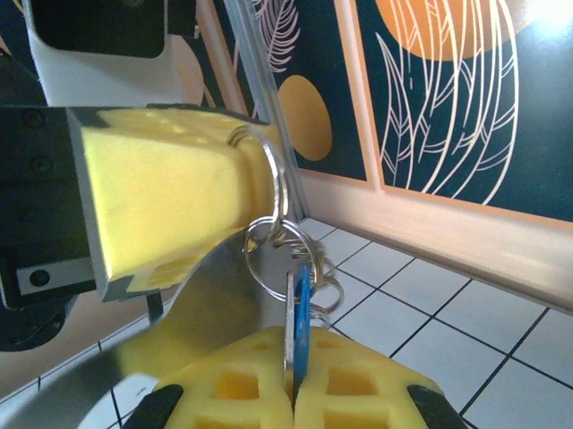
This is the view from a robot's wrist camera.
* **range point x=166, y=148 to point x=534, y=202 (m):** 0.487
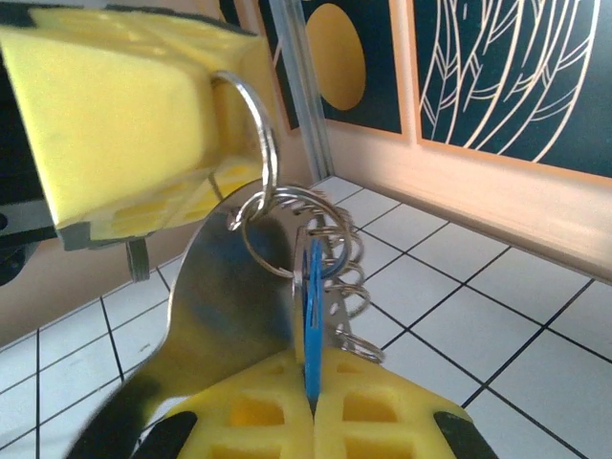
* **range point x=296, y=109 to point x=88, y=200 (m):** 0.753
